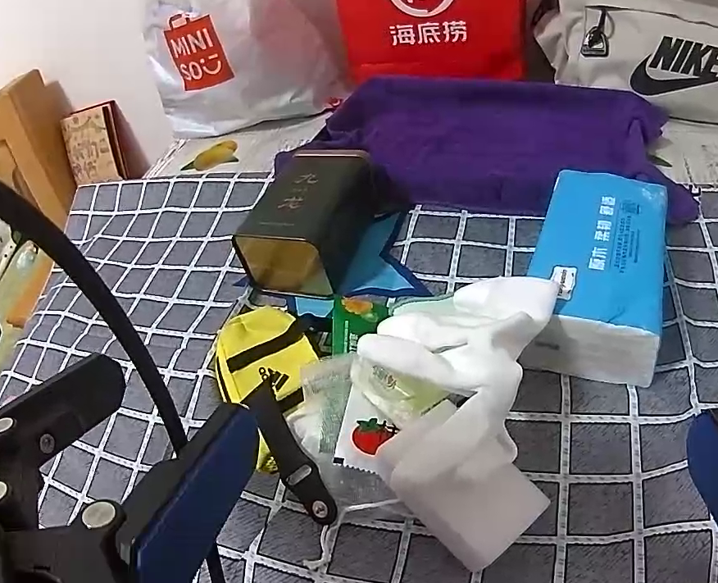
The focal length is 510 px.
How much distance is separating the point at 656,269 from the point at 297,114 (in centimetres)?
50.3

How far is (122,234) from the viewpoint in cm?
54.0

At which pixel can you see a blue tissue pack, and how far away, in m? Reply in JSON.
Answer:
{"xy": [603, 265], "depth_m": 0.281}

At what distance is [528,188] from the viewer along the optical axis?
39.9cm

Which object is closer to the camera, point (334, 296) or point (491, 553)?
point (491, 553)

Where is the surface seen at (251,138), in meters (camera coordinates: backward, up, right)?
(-0.635, 0.195, -0.148)

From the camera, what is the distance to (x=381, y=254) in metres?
0.426

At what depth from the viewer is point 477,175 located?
1.352ft

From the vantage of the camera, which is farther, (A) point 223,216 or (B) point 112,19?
(B) point 112,19

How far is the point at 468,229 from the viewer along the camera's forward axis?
420 mm

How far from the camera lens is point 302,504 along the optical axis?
278 millimetres

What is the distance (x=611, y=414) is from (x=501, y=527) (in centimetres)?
10.6

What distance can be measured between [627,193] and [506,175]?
10.9 cm

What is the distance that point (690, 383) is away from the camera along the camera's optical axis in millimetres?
264

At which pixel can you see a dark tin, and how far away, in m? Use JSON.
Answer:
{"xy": [308, 232], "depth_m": 0.366}

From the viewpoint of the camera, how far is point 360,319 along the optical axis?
349 millimetres

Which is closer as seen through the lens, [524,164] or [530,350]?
[530,350]

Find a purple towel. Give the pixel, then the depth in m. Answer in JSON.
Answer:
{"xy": [488, 142], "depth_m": 0.507}

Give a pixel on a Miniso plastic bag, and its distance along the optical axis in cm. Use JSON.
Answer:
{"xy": [218, 19], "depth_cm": 51.5}

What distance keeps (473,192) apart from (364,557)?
0.305 m

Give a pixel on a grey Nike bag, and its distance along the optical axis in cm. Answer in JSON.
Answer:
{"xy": [677, 52], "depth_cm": 43.6}

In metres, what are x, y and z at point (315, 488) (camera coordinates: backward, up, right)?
(-0.275, -0.112, -0.029)
